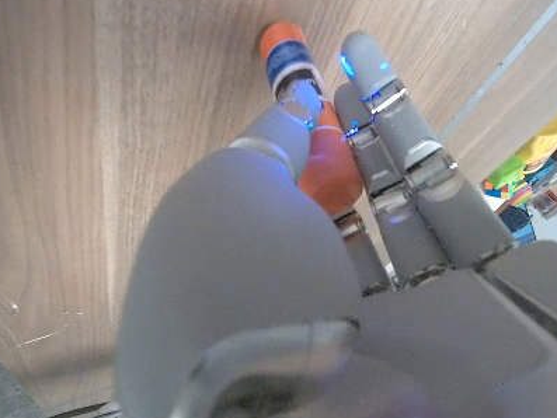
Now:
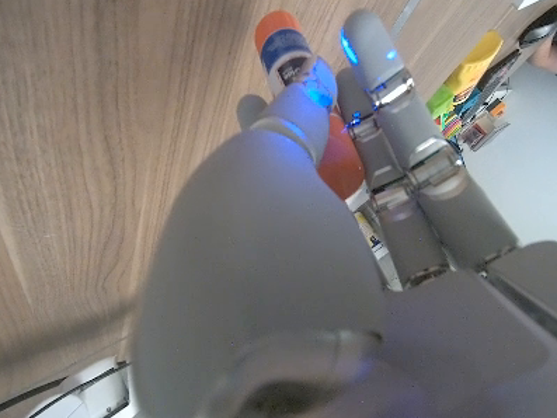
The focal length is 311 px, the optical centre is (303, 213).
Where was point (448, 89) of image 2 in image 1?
[518, 158]
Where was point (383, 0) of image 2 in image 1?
[457, 85]
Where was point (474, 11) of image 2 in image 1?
[552, 91]
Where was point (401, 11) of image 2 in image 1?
[474, 93]
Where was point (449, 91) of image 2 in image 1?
[520, 161]
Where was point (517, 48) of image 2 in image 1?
out of view
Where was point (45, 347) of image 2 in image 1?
[111, 360]
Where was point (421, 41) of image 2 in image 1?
[493, 117]
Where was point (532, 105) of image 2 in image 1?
out of view
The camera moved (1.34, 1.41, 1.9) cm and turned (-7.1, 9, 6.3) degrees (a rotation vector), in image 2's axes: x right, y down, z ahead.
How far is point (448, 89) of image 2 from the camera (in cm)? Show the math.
Match in image 1: (518, 158)
Lens distortion: small, but non-square pixels can throw off triangulation
Estimated depth ≈ 65.8 cm
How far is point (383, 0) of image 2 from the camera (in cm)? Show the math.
Match in image 1: (457, 85)
Lens distortion: small, but non-square pixels can throw off triangulation
Estimated depth ≈ 29.2 cm
